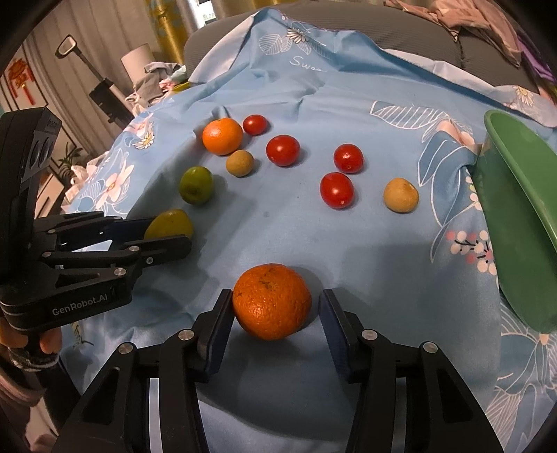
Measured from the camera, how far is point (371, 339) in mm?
70

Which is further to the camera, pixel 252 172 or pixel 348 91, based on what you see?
pixel 348 91

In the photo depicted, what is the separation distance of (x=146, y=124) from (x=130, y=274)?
15.96 inches

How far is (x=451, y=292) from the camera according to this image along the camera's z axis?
8.9 cm

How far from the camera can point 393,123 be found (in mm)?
186

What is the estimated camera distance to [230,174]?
0.205 metres

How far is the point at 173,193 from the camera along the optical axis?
0.196 meters

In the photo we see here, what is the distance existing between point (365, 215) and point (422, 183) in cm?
7.1

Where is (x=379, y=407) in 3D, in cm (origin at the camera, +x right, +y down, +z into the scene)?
(2.8, 4.6, 4.0)

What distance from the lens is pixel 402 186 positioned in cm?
13.2

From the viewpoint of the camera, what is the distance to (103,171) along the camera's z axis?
0.965 ft

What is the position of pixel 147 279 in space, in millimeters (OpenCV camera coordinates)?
(-109, 34, 155)

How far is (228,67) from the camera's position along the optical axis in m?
0.425

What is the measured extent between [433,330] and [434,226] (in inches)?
3.11

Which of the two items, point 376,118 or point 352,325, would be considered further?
point 376,118

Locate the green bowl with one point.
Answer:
(515, 216)

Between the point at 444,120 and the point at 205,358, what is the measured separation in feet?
0.924

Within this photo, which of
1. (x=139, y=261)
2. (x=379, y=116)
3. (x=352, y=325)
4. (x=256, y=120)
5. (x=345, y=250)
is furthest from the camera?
(x=256, y=120)
